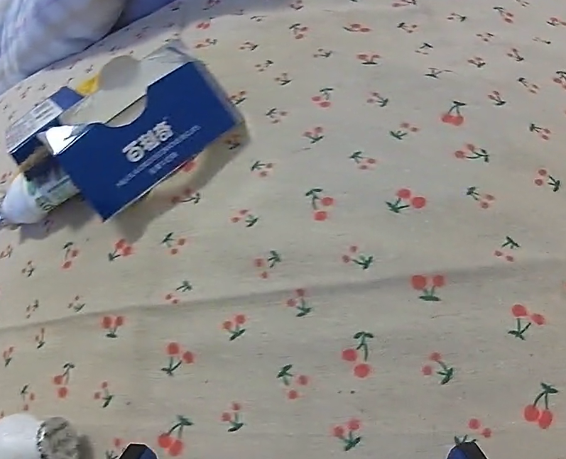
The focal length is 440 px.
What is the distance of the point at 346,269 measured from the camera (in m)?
0.190

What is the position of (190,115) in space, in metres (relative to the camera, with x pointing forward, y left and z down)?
(0.234, 0.050, -0.064)

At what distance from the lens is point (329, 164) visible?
0.225 meters

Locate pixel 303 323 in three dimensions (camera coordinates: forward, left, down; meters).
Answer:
(0.182, -0.009, 0.040)

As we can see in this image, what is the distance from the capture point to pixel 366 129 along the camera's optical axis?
0.233m

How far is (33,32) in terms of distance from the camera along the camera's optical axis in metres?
0.374

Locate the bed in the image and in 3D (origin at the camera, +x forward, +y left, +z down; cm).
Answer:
(443, 261), at (18.0, -6.9, 1.2)

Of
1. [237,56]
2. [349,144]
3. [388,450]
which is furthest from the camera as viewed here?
[237,56]

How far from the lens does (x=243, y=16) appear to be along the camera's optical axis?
1.087 feet

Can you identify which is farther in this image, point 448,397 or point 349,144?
point 349,144

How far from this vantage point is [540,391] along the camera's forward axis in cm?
14.0

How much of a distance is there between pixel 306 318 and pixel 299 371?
0.92 inches

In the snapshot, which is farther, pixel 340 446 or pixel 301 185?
pixel 301 185

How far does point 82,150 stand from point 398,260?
6.62 inches

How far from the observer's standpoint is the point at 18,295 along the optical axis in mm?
244

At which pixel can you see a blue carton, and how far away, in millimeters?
[145, 147], 226 millimeters

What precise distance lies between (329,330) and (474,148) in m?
0.121

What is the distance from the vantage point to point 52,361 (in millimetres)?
208

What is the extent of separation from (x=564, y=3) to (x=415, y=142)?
22.0 cm
